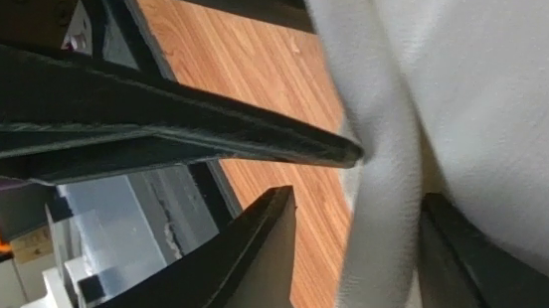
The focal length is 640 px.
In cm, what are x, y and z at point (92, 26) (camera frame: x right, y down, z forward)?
(-10.4, -7.5, 38.8)

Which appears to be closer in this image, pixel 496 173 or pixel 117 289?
pixel 496 173

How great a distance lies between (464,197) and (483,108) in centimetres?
2.1

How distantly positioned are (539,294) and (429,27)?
58mm

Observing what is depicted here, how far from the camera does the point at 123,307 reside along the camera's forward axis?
0.08 metres

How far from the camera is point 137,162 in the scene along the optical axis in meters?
0.15

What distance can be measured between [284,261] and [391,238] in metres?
0.02

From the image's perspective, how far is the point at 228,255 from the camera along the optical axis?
0.10 meters

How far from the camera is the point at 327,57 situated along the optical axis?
0.415 feet

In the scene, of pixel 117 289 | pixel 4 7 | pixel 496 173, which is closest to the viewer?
pixel 496 173

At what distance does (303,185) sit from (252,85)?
41mm

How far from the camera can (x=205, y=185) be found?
12.90 inches

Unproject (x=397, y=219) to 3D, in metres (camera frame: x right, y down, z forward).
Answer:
(0.025, 0.013, 0.130)

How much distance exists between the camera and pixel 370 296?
0.13 meters

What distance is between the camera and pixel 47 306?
1094mm

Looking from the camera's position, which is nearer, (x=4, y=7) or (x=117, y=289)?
(x=4, y=7)

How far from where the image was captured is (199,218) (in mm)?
343

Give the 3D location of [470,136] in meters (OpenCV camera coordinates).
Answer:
(0.038, -0.003, 0.119)

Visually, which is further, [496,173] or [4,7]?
[4,7]

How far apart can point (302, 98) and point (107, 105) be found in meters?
0.10

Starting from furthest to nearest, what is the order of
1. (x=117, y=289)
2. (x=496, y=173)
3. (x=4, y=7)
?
(x=117, y=289) > (x=4, y=7) > (x=496, y=173)

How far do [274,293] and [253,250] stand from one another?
0.02m

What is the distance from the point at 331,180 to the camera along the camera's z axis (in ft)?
0.65
